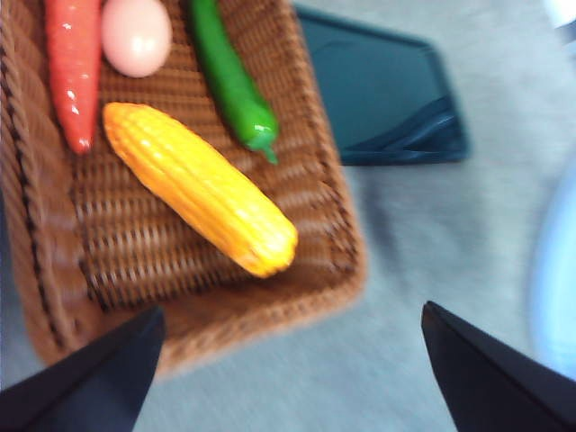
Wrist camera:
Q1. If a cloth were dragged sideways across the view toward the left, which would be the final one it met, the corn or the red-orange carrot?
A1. the red-orange carrot

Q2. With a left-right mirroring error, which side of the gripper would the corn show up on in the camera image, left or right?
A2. right

